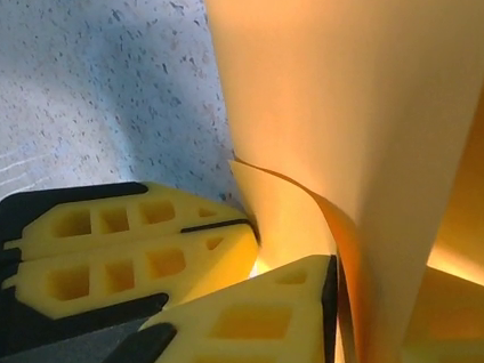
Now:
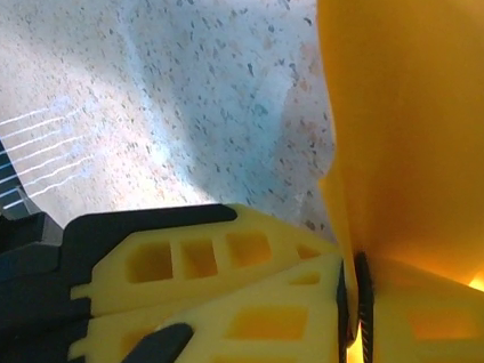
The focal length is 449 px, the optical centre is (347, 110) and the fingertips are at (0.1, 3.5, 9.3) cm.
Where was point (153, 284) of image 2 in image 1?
[74, 238]
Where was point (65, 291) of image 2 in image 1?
out of view
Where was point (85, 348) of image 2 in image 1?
[15, 281]
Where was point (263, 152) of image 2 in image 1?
[181, 138]
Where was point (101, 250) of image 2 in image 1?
[30, 216]
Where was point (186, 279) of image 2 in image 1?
[102, 233]
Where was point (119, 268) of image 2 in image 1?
[45, 228]
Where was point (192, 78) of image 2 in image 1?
[125, 84]
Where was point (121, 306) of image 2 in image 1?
[47, 253]
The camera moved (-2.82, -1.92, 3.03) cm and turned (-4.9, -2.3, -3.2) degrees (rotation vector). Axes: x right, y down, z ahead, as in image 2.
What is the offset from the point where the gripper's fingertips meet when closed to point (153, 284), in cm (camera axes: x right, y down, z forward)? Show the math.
In image 1: (74, 238)
Lens distortion: small
Without the rotation = (74, 238) rotated by (4.9, 2.3, 3.2) degrees = (98, 181)
Disparity in y = 181 - 284 = -103 px
Pixels from centre = 181 - 110 = 71 px
Depth = (focal length × move down - pixels from centre × move ahead) / disparity = (449 × (-1.92) - 71 × 3.03) / (-103) = (-862.08 - 215.13) / (-103) = -1077.21 / (-103) = 10.5 cm
Right of the camera = (x - centre x) × depth / focal length = (153 - 347) × 10.5 / 449 = -4.5 cm
Down from the camera = (y - centre y) × depth / focal length = (284 - 110) × 10.5 / 449 = 4.1 cm
Offset = (right, down, depth) - fingertips = (-4.5, 4.1, 10.5) - (0.1, 3.5, 9.3) = (-4.6, 0.6, 1.2) cm
Is that point where the fingertips would close? maybe
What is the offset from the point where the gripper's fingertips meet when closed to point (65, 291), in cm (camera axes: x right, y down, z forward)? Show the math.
In image 1: out of view, so can't triangulate
Depth by eye ≈ 9.2 cm
Right of the camera = (x - centre x) × depth / focal length = (65 - 347) × 9.2 / 449 = -5.8 cm
Down from the camera = (y - centre y) × depth / focal length = (291 - 110) × 9.2 / 449 = 3.7 cm
Offset = (right, down, depth) - fingertips = (-5.8, 3.7, 9.2) - (0.1, 3.5, 9.3) = (-5.9, 0.2, -0.1) cm
Is that point where the fingertips would close? no
